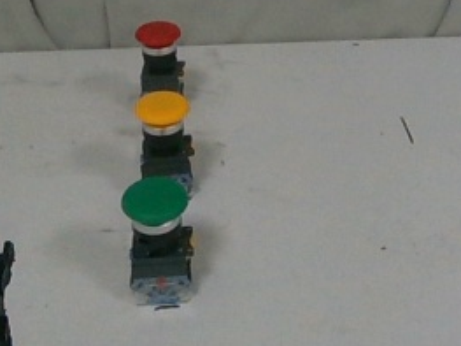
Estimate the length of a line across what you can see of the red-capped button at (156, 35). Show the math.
Actual size ≈ 3.6 cm
Endpoints: (135, 35), (179, 35)
Apparent size = 179 - 135 = 44 px
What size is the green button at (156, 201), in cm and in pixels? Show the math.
Actual size ≈ 3.7 cm
Endpoints: (121, 201), (186, 201)
Apparent size = 186 - 121 = 65 px
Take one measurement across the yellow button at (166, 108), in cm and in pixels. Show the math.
Actual size ≈ 3.6 cm
Endpoints: (135, 108), (188, 108)
Apparent size = 188 - 135 = 53 px
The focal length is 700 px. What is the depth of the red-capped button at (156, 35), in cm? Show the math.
Depth = focal length * actual size / apparent size = 700 * 3.6 / 44 = 57.3 cm
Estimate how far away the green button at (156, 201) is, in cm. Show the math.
Depth = focal length * actual size / apparent size = 700 * 3.7 / 65 = 39.8 cm
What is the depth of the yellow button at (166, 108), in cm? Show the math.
Depth = focal length * actual size / apparent size = 700 * 3.6 / 53 = 47.5 cm
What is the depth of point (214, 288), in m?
0.442
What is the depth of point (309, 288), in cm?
44.0
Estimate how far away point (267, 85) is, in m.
0.649
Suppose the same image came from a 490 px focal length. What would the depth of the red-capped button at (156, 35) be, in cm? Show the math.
Depth = focal length * actual size / apparent size = 490 * 3.6 / 44 = 40.1 cm
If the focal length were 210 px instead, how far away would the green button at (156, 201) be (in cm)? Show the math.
Depth = focal length * actual size / apparent size = 210 * 3.7 / 65 = 12.0 cm
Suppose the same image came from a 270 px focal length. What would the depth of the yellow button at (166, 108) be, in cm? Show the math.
Depth = focal length * actual size / apparent size = 270 * 3.6 / 53 = 18.3 cm
